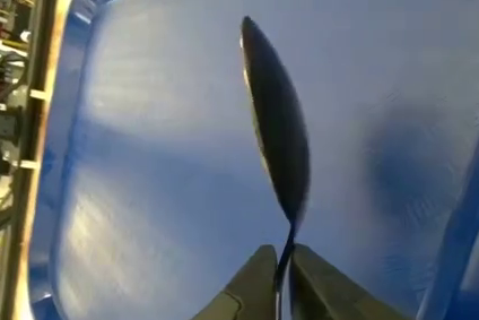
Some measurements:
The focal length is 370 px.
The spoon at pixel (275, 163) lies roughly 0.035 m from the fingertips.
